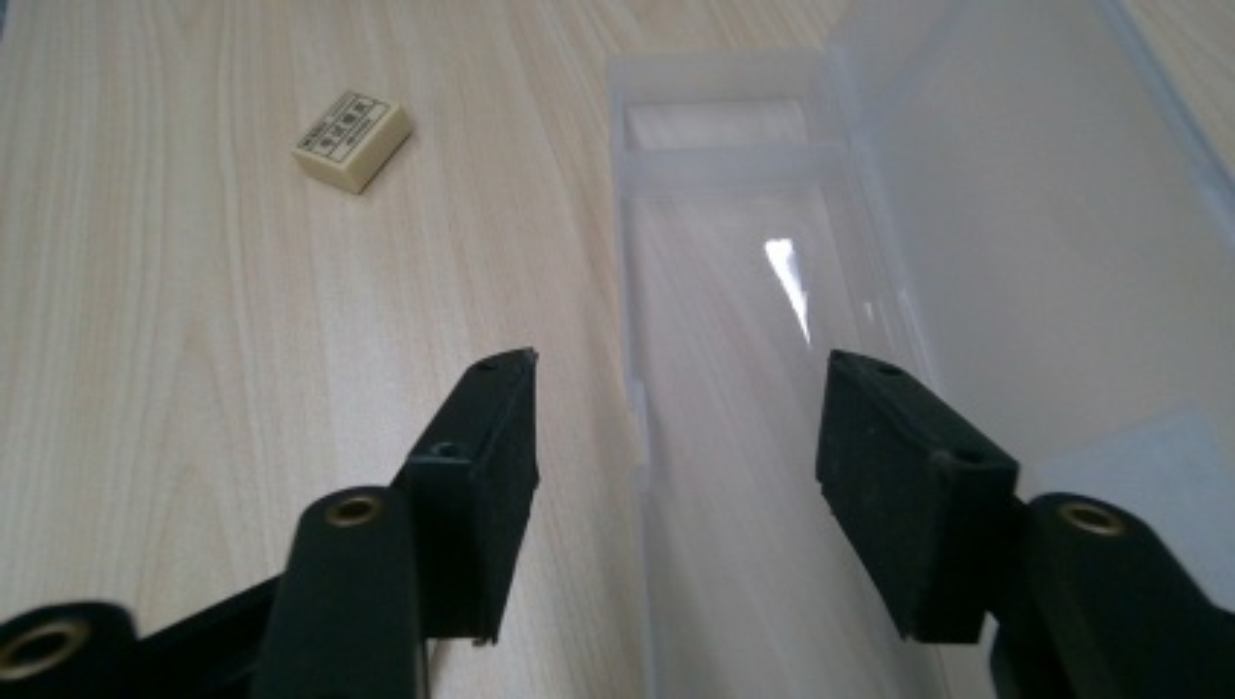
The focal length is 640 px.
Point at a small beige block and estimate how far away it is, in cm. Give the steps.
Location: (345, 149)
Edges: (318, 176), (392, 102)
Size in pixels = √((392 − 318)² + (176 − 102)²) = 105 px
Real size ≈ 3.4 cm
Distance from the camera = focal length × real size ÷ size in pixels = 640 × 3.4 ÷ 105 = 20.7 cm
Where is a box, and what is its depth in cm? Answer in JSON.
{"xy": [933, 196], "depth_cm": 16.1}
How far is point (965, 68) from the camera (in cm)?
14.9
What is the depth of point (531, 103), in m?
0.226
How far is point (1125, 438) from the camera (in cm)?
10.9
